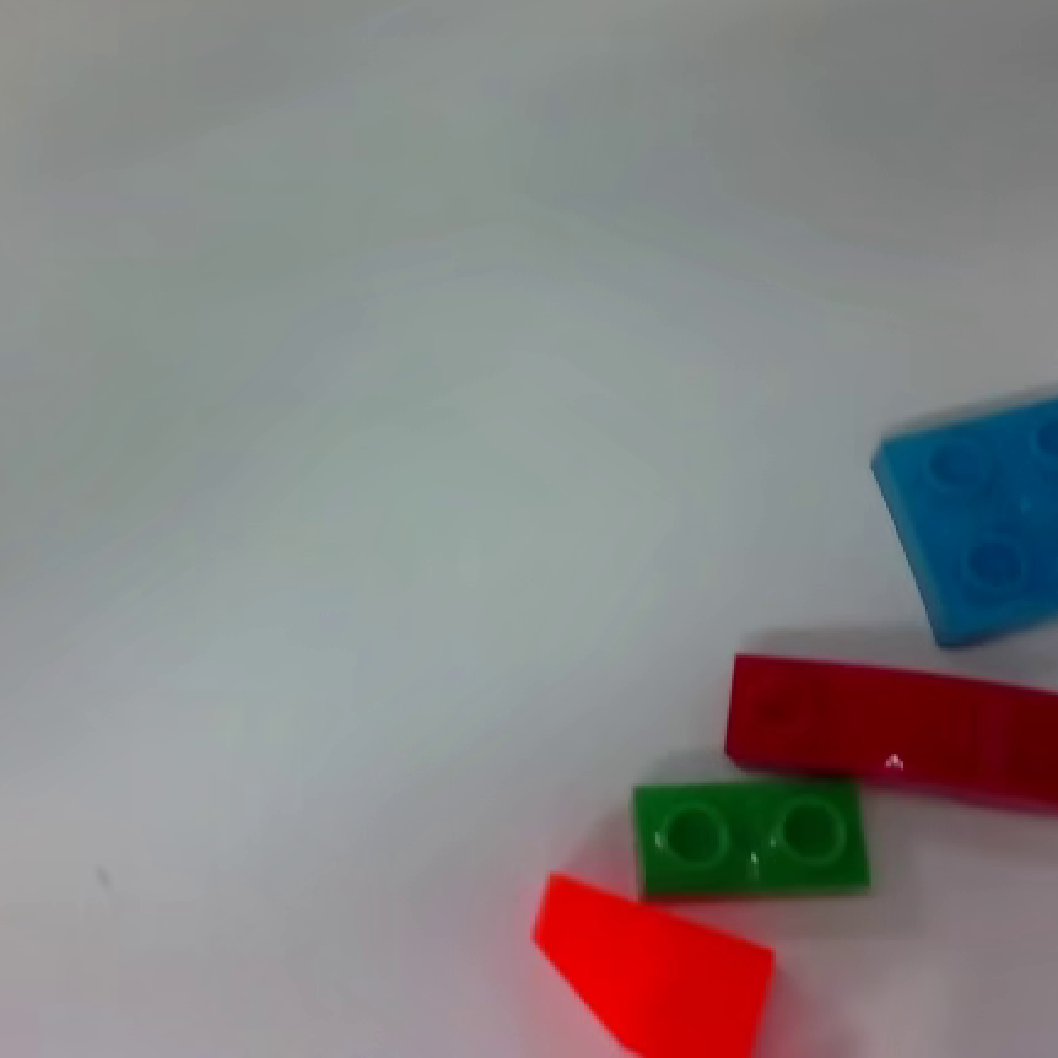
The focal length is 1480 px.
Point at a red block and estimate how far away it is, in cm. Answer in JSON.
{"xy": [956, 737], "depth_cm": 21.3}
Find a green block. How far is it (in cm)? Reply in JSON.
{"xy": [749, 838], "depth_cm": 21.5}
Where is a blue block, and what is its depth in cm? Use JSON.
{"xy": [1010, 504], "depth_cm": 22.5}
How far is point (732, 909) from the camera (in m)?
0.219
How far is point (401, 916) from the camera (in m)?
0.227
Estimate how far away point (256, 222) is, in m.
0.271
